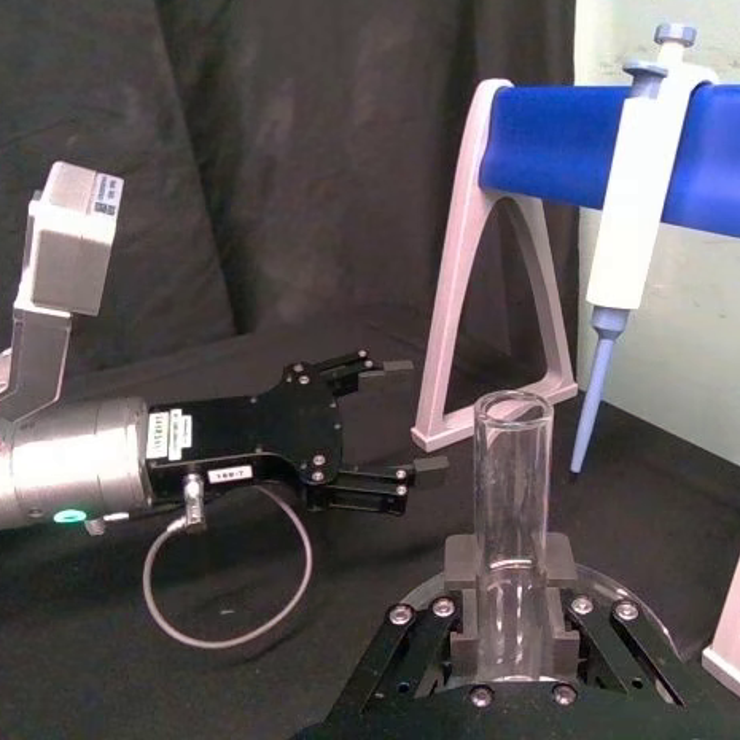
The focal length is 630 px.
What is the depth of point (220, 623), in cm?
35.7
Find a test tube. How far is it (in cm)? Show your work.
Location: (511, 420)
Edges: (476, 536), (545, 536)
Size in the image = 545 - 476 = 69 px
Actual size: about 1.5 cm
Depth = focal length * actual size / size in the image = 630 * 1.5 / 69 = 13.7 cm
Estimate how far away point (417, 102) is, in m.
0.744
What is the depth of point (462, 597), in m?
0.140
